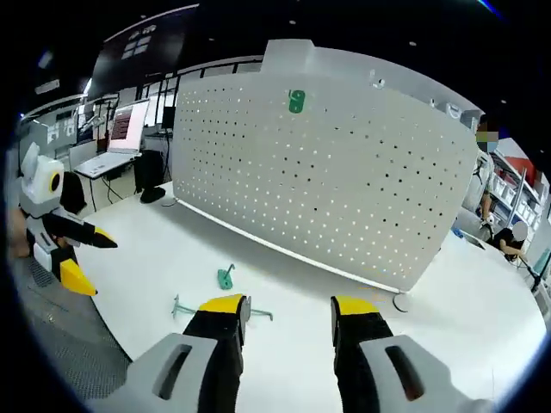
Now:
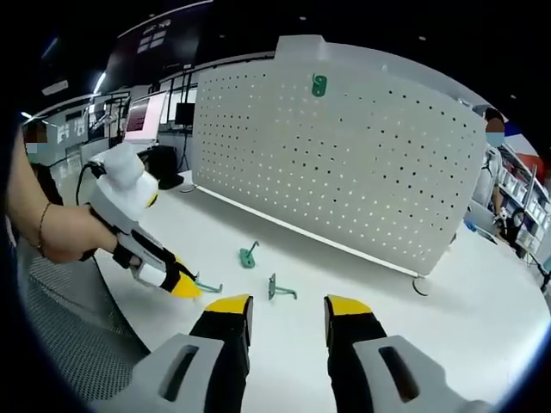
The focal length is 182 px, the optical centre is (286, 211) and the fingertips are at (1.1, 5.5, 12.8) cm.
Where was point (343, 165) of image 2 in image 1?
[320, 185]
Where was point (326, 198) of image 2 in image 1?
[303, 218]
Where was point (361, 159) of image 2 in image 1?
[339, 179]
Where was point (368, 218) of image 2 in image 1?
[346, 237]
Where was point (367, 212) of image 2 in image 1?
[345, 233]
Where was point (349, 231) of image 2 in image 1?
[327, 250]
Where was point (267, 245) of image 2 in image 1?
[244, 267]
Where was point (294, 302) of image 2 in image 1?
[271, 323]
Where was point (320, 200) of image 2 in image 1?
[297, 220]
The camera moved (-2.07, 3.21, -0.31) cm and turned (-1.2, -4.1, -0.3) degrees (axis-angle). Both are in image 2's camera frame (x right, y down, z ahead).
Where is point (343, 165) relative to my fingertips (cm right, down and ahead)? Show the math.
Same point in image 1: (320, 185)
Lens distortion: too large to triangulate
Estimated depth ~ 31.9 cm
Right of the camera ~ 10.5 cm
Down from the camera ~ -8.5 cm
Offset = (right, down, depth) - fingertips = (10.5, -8.5, 31.9) - (1.1, 5.5, 12.8) = (9.4, -14.0, 19.1) cm
Between the fingers? no
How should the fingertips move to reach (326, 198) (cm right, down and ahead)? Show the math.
Same point in image 1: (303, 218)
Lens distortion: small
With the camera's turn undone = (303, 218) rotated by (1.2, 4.1, 0.3) degrees = (316, 214)
Disparity in y = 214 - 198 = 16 px
Pixels from centre = 214 - 211 = 3 px
Depth = (focal length * move down - pixels from centre * move ahead) / disparity = (182 * 3.21 - 3 * (-0.31)) / 16 = (584.22 - (-0.93)) / 16 = 585.15 / 16 = 36.6 cm
Right of the camera ~ 8.3 cm
Down from the camera ~ -2.6 cm
Offset = (right, down, depth) - fingertips = (8.3, -2.6, 36.6) - (1.1, 5.5, 12.8) = (7.2, -8.1, 23.8) cm
Between the fingers? no
